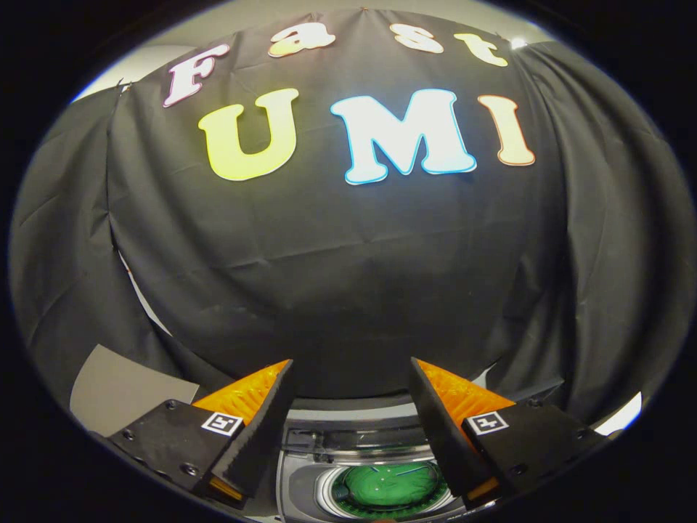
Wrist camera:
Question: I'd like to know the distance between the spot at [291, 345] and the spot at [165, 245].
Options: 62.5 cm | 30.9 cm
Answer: 62.5 cm

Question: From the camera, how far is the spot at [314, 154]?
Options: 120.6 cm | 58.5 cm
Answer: 58.5 cm

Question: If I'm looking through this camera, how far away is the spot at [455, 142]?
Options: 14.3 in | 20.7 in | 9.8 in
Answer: 20.7 in

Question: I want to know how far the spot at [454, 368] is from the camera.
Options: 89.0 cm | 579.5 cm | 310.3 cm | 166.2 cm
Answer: 89.0 cm

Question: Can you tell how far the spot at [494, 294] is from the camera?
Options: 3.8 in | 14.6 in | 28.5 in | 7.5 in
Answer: 28.5 in

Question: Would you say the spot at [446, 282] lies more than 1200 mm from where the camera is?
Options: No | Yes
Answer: No

